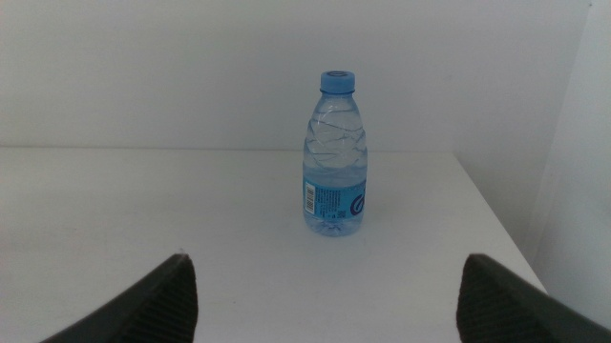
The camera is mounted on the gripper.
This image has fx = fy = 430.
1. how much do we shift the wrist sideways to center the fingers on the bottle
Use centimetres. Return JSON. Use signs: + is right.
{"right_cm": 2.0}
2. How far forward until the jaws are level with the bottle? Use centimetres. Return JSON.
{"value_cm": 29.0}
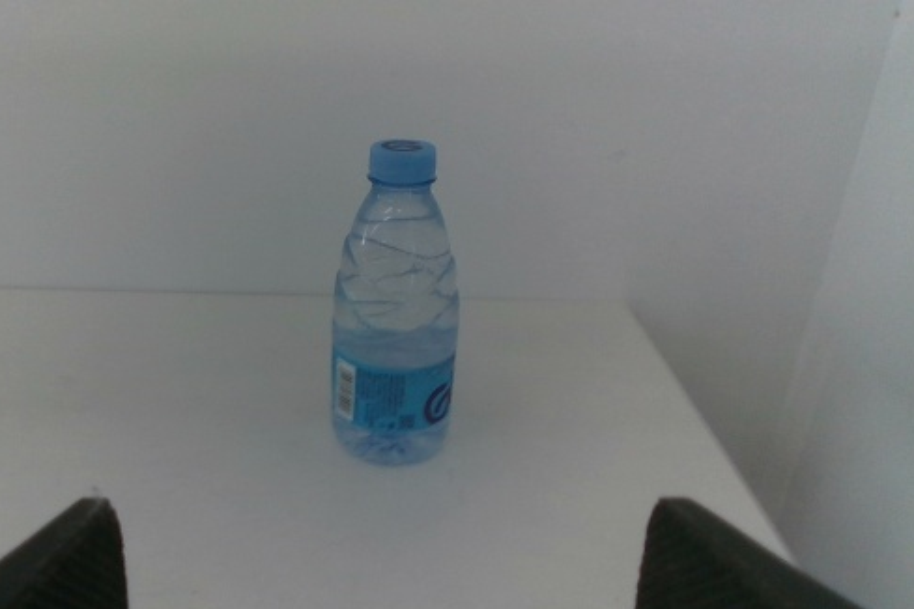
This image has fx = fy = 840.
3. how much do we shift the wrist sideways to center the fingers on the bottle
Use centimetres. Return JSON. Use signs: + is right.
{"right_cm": 2.0}
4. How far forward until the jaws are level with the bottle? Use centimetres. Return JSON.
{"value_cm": 29.0}
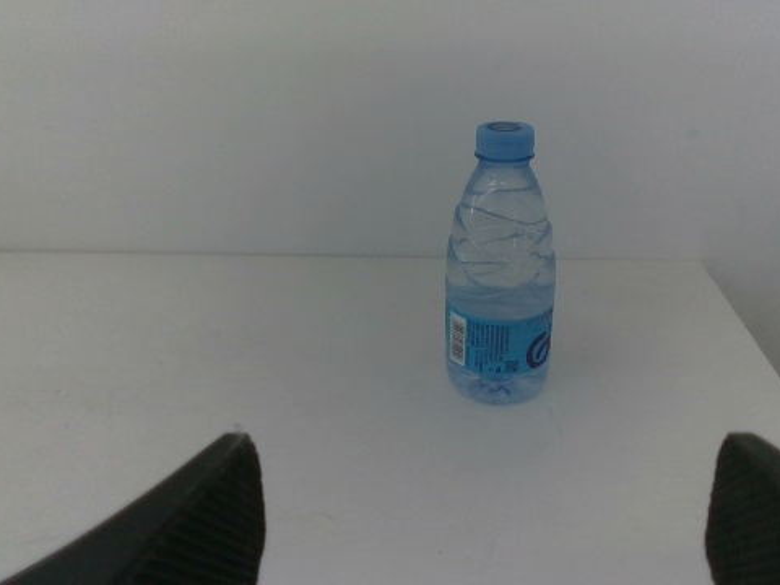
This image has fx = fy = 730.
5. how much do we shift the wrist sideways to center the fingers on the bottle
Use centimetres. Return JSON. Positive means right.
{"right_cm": 2.2}
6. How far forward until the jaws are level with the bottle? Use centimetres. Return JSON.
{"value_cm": 28.8}
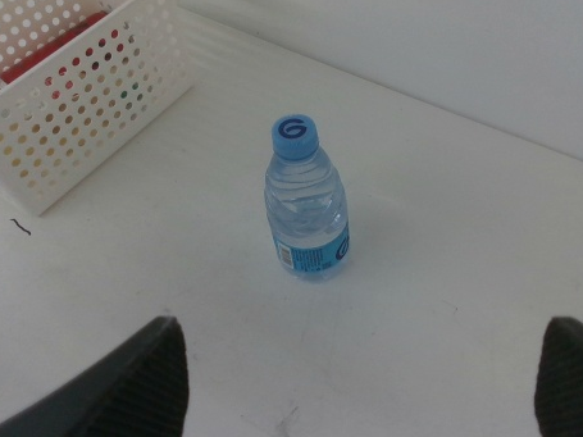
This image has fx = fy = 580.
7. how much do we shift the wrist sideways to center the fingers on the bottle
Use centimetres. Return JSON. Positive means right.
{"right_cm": -2.5}
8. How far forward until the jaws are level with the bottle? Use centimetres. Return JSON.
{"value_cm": 29.8}
